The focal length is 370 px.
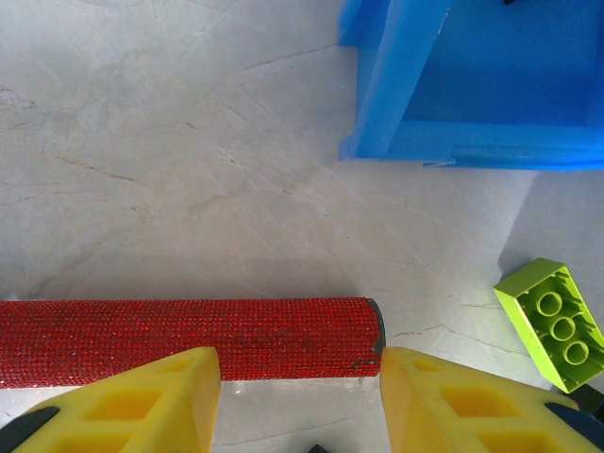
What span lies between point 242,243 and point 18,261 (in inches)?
4.54

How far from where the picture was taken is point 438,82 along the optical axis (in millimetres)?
190

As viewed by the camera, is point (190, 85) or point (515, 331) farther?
point (515, 331)

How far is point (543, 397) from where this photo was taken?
6.4cm

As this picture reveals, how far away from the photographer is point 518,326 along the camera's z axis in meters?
0.200

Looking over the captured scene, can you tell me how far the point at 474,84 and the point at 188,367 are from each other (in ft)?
0.630

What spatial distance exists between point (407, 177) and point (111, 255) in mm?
161

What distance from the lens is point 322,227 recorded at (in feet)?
0.649

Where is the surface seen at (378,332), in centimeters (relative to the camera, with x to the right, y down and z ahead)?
(3.8, 4.8, 17.0)

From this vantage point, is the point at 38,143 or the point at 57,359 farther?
the point at 38,143

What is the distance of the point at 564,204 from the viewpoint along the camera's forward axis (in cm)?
20.6

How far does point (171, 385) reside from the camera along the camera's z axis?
7.0cm

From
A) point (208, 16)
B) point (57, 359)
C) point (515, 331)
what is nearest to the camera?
point (57, 359)

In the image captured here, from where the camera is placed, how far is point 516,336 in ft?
0.698

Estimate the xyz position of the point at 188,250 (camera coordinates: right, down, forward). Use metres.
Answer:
(-0.057, 0.012, 0.194)

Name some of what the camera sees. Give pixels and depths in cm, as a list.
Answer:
- red bar (179,329): 16.7 cm

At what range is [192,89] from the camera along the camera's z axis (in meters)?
0.186

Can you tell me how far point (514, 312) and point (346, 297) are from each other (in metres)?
0.091
